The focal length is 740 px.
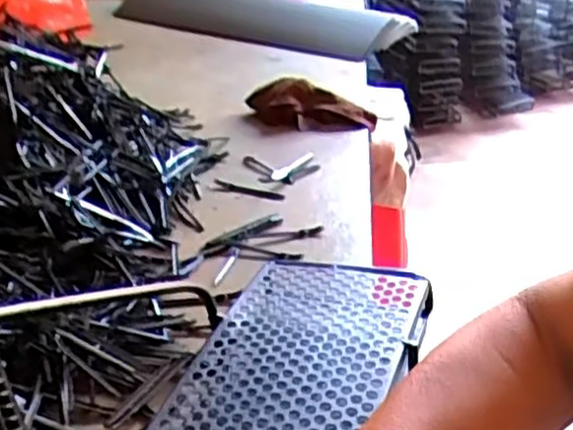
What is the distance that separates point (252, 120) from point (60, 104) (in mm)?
286

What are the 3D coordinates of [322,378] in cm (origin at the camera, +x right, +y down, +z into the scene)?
(2.5, 11.1, 50.0)

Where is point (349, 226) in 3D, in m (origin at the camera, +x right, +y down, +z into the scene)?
(0.070, 0.013, 0.810)

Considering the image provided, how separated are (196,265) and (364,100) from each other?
0.65 meters

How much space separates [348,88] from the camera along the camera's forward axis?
1.27 metres

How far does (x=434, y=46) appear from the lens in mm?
2008

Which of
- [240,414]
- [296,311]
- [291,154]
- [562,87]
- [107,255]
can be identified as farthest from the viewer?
[562,87]

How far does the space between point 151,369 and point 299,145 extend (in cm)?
42.8

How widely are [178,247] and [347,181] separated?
0.788ft

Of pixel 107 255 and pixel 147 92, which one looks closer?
pixel 107 255

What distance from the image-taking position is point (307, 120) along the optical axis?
101.2 cm

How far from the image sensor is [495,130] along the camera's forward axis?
87.15 inches

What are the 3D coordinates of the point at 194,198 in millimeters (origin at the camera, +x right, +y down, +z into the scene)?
(-107, -19, 863)

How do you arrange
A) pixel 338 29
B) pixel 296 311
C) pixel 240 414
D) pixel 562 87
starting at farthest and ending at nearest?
pixel 562 87
pixel 338 29
pixel 296 311
pixel 240 414

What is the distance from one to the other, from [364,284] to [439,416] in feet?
0.92

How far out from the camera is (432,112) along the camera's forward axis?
83.54 inches

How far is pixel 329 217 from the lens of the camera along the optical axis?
833mm

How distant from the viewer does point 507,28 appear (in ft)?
7.52

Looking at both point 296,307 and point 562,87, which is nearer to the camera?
point 296,307

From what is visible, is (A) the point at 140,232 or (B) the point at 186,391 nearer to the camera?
(B) the point at 186,391

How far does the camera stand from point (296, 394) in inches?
19.26

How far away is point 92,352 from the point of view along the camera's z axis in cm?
61.2

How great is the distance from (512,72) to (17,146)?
184.4cm
